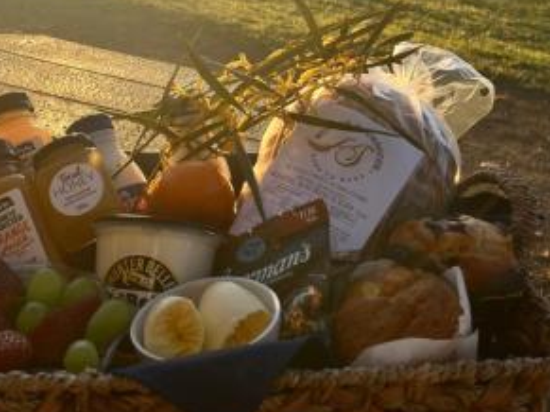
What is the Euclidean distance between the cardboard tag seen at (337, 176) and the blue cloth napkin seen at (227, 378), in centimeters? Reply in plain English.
Estimated: 29.0cm.

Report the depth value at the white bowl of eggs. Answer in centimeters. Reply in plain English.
About 98.1cm.

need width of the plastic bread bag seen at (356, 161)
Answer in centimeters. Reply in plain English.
Around 17.3cm across.

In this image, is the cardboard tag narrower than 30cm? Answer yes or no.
yes

